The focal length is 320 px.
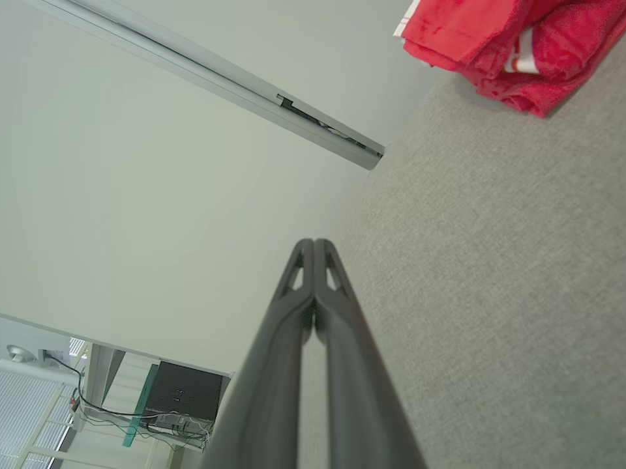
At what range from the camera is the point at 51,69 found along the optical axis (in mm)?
597

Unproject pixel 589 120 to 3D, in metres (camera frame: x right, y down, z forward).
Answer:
(0.149, -0.061, 0.165)

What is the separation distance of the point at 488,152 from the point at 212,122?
1.894 ft

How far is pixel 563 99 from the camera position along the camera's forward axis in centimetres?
18.3

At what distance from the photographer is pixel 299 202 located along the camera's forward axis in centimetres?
78.1

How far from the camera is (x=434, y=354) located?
0.660 ft

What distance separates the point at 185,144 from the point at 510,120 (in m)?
0.64

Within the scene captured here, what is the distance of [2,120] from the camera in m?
0.66

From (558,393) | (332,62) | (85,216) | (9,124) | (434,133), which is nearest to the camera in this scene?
(558,393)

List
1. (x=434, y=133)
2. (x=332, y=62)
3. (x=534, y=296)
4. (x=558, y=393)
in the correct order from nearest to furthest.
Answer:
(x=558, y=393) < (x=534, y=296) < (x=434, y=133) < (x=332, y=62)

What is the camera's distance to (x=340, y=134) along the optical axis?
0.69 meters

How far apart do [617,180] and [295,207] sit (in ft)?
2.21

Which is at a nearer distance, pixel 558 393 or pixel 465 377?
pixel 558 393

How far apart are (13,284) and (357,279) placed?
115.2 cm

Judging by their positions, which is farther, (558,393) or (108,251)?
(108,251)

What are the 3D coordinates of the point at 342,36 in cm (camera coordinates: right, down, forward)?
(5.2, -35.7, 56.9)

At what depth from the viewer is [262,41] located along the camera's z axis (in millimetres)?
575

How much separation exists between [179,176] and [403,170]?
22.57 inches

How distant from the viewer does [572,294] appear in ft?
0.47

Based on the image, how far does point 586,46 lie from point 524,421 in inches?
7.78

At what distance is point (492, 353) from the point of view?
0.17 meters

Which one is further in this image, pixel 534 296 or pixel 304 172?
pixel 304 172

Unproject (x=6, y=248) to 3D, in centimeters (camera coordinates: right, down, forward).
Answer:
(-85.0, 3.9, 87.0)
